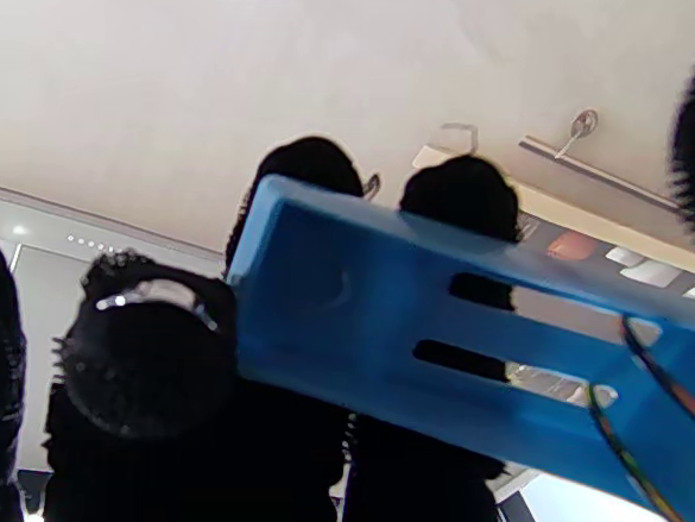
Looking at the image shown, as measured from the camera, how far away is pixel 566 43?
72.5 cm

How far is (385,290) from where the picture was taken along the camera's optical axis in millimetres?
102

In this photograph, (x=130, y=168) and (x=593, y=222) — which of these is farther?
(x=593, y=222)

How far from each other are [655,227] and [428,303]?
3.041 ft

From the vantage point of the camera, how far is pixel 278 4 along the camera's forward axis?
0.598 meters

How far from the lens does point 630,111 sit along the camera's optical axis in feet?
2.650

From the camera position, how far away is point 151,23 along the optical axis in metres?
0.568

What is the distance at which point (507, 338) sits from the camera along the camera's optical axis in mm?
105

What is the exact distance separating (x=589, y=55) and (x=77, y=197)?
1.817ft

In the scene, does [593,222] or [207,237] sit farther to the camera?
[593,222]

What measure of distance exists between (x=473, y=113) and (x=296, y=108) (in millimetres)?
198

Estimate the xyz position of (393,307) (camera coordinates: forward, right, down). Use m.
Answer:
(0.102, 0.007, 0.007)

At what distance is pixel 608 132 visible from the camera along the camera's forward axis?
817 mm

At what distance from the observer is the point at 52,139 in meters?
0.598

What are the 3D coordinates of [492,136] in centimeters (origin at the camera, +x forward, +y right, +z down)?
(76.8, 15.4, -13.6)

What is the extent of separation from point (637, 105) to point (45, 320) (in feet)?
2.390

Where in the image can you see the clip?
(447, 343)
